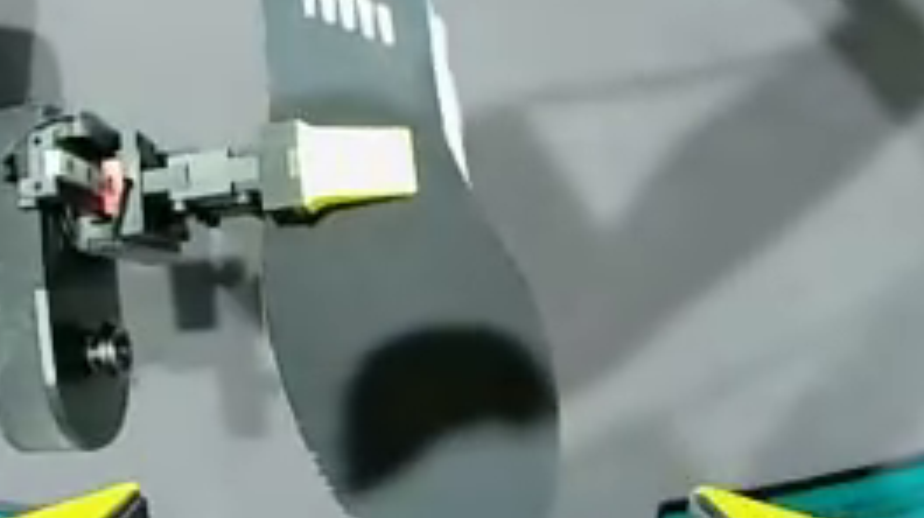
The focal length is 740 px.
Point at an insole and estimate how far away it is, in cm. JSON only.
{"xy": [400, 309], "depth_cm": 23.8}
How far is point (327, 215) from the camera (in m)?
0.24
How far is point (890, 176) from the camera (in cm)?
53.6
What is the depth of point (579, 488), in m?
0.50
